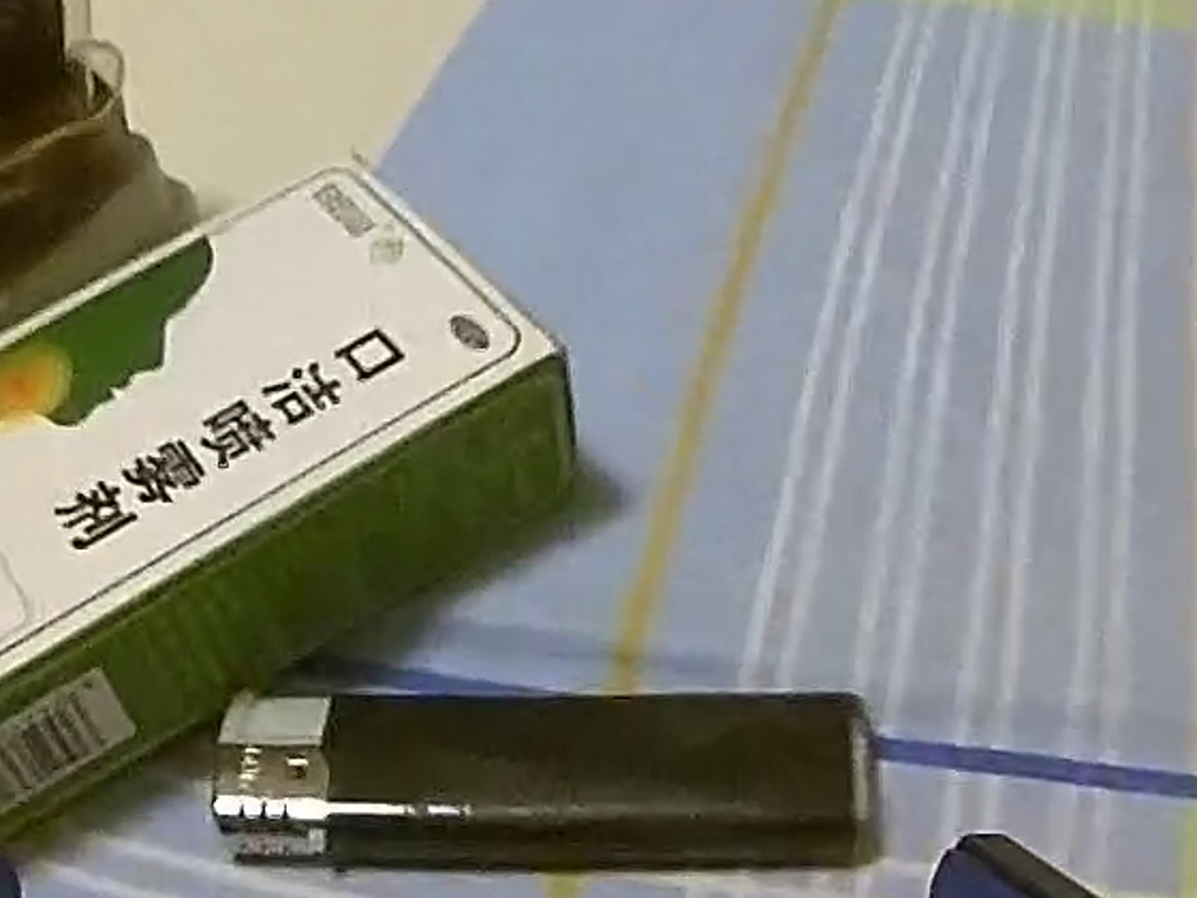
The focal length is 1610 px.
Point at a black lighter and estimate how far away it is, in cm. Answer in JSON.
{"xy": [543, 783], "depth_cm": 18.9}
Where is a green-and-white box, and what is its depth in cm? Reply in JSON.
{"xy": [137, 522], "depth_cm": 19.2}
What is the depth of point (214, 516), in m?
0.191
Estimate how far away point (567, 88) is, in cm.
29.5
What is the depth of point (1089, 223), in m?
0.253
